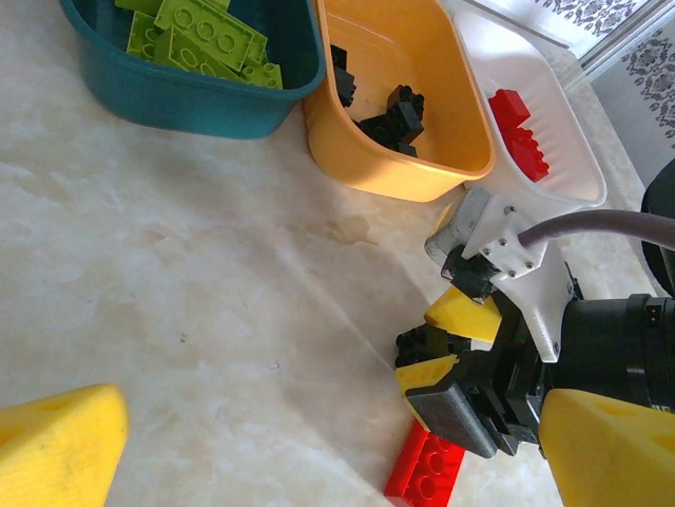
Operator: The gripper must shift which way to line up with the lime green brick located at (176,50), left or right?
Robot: Pretty sure it's left.
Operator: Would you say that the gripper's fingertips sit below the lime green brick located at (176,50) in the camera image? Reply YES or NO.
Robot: YES.
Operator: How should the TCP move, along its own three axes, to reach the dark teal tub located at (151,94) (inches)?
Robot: Move the gripper 4.3in left, 2.0in up and 7.7in forward.
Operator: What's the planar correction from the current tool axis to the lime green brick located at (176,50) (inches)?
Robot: You'd move 4.2in left and 3.0in up.
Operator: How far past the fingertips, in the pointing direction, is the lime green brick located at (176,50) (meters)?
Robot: 0.239m along the approach axis.
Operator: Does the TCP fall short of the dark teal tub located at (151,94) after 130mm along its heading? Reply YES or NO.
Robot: YES
